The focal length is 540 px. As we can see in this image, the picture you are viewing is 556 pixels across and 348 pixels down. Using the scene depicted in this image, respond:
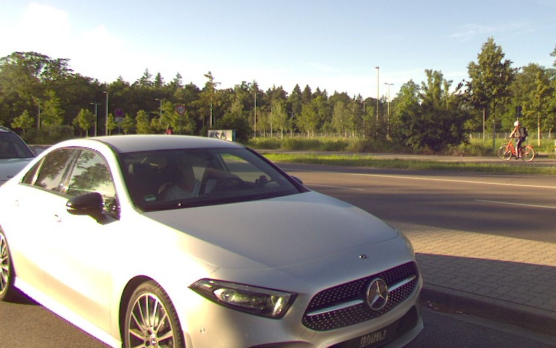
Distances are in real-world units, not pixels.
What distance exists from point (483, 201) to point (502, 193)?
1764 mm

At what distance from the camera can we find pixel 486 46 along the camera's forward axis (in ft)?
95.4

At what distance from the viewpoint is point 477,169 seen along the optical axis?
1928 cm

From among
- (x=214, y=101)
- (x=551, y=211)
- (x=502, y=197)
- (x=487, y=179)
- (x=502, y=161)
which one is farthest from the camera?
(x=214, y=101)

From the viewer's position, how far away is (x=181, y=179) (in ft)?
16.4

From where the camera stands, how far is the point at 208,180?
511 cm

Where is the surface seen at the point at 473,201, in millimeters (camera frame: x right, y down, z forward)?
(3867, 545, 10276)

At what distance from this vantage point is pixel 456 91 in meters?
30.4

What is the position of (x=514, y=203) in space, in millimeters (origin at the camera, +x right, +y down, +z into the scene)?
(4552, 576, 9903)

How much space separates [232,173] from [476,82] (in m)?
26.6

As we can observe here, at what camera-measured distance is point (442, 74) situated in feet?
99.2

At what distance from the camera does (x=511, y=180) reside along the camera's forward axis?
1537 cm

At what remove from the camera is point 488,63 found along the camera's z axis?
28.4 metres

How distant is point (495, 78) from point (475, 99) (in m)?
1.61

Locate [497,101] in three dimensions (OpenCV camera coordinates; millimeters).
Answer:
(12567, -4010, 29170)

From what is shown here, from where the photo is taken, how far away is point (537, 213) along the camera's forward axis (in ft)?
28.3

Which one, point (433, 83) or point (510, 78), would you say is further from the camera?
point (433, 83)

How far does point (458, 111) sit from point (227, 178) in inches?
1058

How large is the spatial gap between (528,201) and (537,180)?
20.2 feet

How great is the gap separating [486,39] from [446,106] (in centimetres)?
446

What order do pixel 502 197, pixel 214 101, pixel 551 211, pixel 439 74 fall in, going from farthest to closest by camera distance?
pixel 214 101 → pixel 439 74 → pixel 502 197 → pixel 551 211

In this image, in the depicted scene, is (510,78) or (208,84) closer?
(510,78)

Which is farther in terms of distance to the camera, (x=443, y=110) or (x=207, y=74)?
(x=207, y=74)
